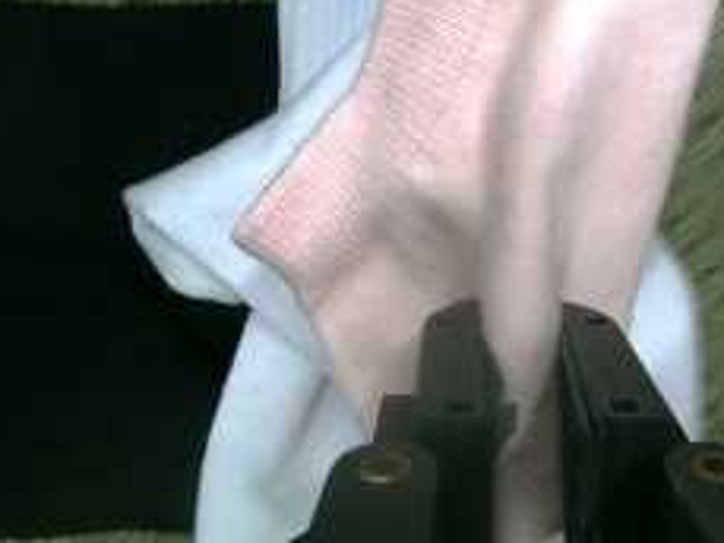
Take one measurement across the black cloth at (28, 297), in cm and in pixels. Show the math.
Real size ≈ 11.7 cm
Opposite edges: (28, 4), (28, 535)
Apparent size = 535 - 4 = 531 px
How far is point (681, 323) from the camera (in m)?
0.18
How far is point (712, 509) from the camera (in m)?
0.06
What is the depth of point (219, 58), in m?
0.16
